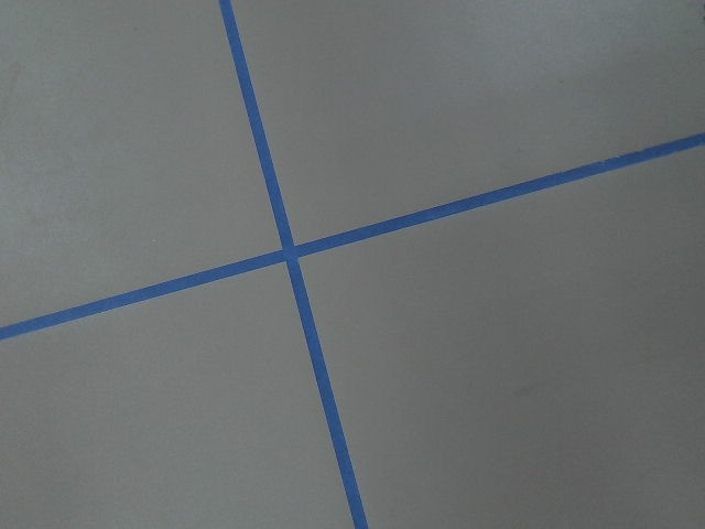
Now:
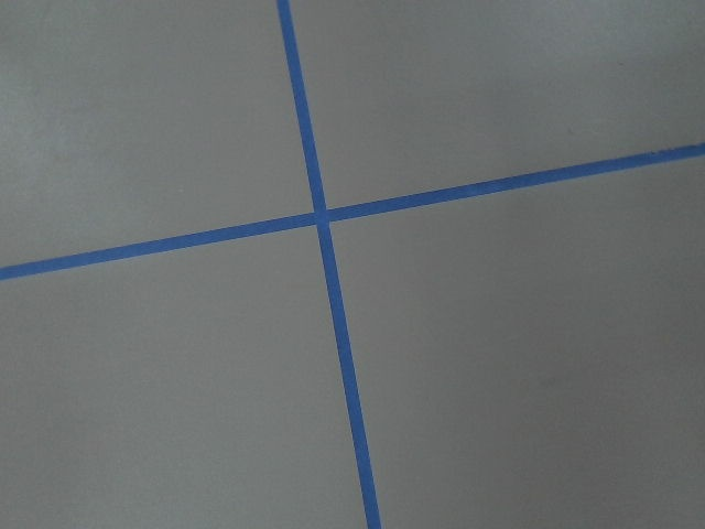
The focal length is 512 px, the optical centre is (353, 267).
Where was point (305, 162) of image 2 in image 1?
[270, 202]
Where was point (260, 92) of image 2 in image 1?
[222, 139]
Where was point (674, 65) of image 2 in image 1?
[612, 78]
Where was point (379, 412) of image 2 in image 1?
[361, 436]
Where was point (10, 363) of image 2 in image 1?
[3, 421]
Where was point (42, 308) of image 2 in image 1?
[30, 365]
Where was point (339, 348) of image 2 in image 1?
[318, 378]
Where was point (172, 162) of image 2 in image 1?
[143, 214]
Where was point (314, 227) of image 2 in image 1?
[284, 264]
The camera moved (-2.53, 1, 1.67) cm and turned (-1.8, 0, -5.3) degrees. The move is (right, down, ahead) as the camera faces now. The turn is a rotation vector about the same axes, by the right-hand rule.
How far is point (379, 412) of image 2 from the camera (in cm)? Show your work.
Same point in image 1: (361, 436)
Lens distortion: small
With the camera's turn undone = (361, 436) rotated by (1.8, 0, 5.3) degrees = (346, 418)
Disparity in x = 346 - 379 = -33 px
Pixels from centre = 346 - 353 = -7 px
Depth = (focal length * move right - pixels from centre * move ahead) / disparity = (512 * (-2.53) - (-7) * 1.67) / (-33) = (-1295.36 - (-11.69)) / (-33) = -1283.67 / (-33) = 38.9 cm
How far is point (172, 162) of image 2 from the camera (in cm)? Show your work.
Same point in image 1: (143, 214)
Lens distortion: small
With the camera's turn undone = (143, 214) rotated by (1.8, 0, 5.3) degrees = (149, 178)
Disparity in x = 149 - 172 = -23 px
Pixels from centre = 149 - 353 = -204 px
Depth = (focal length * move right - pixels from centre * move ahead) / disparity = (512 * (-2.53) - (-204) * 1.67) / (-23) = (-1295.36 - (-340.68)) / (-23) = -954.68 / (-23) = 41.5 cm
